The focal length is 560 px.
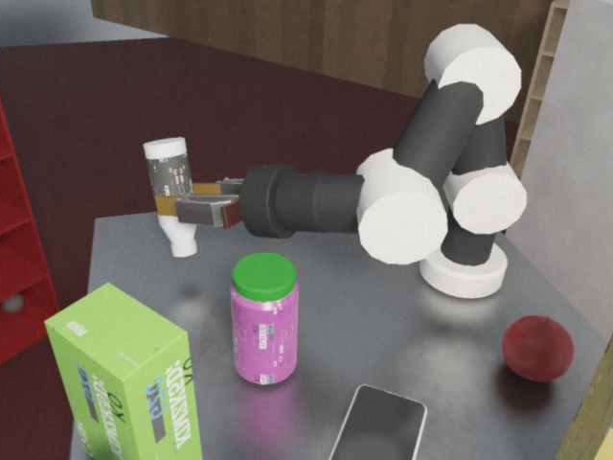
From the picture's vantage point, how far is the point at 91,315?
1.346ft

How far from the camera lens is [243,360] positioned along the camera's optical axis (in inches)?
21.51

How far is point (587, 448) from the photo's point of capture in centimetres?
40.5

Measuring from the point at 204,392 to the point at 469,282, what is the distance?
32.9 cm

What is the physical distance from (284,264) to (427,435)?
20.4 cm

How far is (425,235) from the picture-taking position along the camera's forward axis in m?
0.499

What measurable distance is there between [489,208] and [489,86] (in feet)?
0.452

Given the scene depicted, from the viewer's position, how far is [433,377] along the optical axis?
58.1 centimetres

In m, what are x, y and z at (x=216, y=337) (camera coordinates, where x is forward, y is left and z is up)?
(0.614, 0.099, -0.119)

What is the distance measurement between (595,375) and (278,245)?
0.425m

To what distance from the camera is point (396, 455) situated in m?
0.494

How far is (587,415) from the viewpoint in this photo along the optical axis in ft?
1.394

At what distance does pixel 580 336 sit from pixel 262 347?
36.0 cm

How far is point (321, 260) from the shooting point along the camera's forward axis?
29.07 inches

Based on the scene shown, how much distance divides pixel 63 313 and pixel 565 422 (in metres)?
0.459

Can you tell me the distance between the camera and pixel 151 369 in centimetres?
38.3

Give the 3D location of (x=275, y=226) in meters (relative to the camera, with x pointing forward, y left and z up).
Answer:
(0.569, 0.032, 0.003)

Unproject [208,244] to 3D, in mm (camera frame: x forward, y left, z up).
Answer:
(758, 134, -20)
